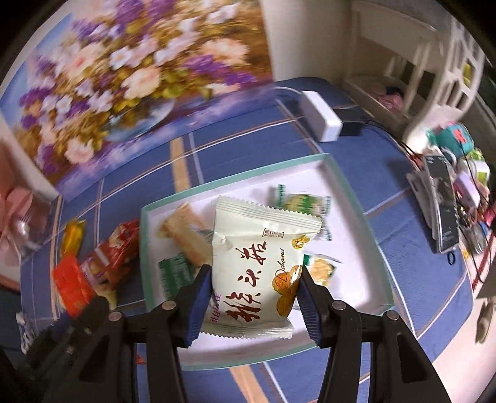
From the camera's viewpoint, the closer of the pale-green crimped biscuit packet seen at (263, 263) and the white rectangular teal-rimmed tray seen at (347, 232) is the pale-green crimped biscuit packet.
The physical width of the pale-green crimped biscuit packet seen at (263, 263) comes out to 0.05 m.
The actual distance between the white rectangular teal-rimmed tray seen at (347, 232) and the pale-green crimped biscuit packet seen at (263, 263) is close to 0.18 m.
